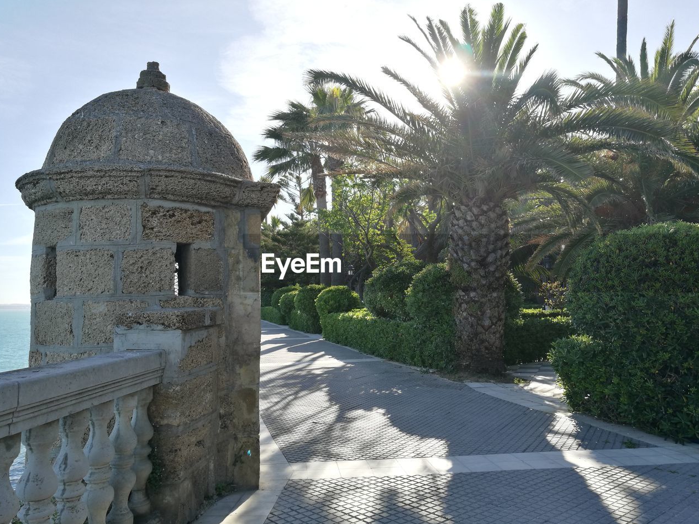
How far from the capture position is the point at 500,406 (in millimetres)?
7145

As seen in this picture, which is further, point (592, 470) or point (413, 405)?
point (413, 405)

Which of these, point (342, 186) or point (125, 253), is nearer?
point (125, 253)

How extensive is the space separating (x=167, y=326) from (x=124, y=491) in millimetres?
891

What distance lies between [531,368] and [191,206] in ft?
31.1

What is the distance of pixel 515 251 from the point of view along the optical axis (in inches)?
746

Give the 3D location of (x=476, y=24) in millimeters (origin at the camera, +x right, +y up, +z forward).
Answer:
(2425, 4534, 9800)

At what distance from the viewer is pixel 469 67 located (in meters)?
9.61

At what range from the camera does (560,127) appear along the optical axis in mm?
9151

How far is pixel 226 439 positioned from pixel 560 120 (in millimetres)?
8246

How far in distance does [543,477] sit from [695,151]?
7944mm

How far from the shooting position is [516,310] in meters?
10.8

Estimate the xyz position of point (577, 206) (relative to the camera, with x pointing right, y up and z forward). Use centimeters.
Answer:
(535, 130, 1203)

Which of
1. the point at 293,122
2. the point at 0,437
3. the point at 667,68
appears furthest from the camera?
the point at 293,122

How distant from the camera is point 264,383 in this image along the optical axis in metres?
9.16

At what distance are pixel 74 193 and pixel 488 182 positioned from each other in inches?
293

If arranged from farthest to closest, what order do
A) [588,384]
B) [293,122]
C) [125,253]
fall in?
[293,122] → [588,384] → [125,253]

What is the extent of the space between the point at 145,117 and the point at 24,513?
2410mm

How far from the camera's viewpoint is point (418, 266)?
1249 centimetres

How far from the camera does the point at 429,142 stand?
9.58 m

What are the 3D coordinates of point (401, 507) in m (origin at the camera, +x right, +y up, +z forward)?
(0.38, -1.77, 3.70)

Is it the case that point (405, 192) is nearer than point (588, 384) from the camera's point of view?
No

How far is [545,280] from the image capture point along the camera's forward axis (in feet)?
75.4
